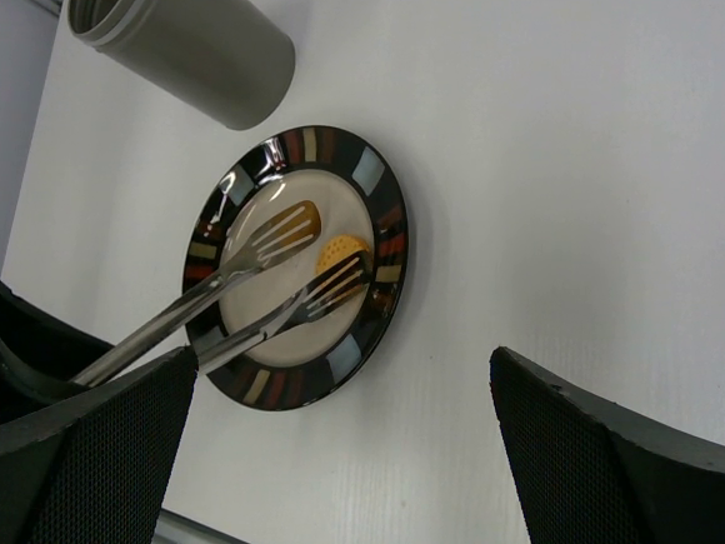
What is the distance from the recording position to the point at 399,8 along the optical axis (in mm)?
400

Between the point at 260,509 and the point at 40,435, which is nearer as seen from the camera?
the point at 40,435

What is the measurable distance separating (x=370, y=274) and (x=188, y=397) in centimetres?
20.9

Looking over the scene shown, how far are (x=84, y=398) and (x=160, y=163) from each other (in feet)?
1.62

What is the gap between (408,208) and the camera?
354 millimetres

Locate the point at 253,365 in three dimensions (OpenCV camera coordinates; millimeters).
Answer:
(-86, 73, 379)

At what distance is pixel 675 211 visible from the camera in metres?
0.26

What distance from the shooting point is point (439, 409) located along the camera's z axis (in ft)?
1.01

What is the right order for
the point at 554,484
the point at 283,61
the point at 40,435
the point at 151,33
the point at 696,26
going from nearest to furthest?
the point at 40,435, the point at 554,484, the point at 696,26, the point at 151,33, the point at 283,61

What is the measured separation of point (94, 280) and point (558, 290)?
511 millimetres

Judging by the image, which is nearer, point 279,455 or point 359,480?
point 359,480

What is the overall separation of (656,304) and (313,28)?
0.37 metres

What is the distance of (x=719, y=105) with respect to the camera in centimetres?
26.3

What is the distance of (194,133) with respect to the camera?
51.8 cm

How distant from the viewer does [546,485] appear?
0.11 metres

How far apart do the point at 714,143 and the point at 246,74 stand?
1.127 ft

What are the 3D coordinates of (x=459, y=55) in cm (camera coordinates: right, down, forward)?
(7.0, -15.6, 35.9)

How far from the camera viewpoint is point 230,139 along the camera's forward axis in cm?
48.2

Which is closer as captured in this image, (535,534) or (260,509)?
(535,534)

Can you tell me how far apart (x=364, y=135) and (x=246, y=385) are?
0.22 meters

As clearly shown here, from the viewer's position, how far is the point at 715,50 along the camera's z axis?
270mm

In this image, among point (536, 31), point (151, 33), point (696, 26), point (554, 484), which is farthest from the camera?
point (151, 33)

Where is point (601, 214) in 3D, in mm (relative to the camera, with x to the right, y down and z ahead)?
(137, -33, 283)
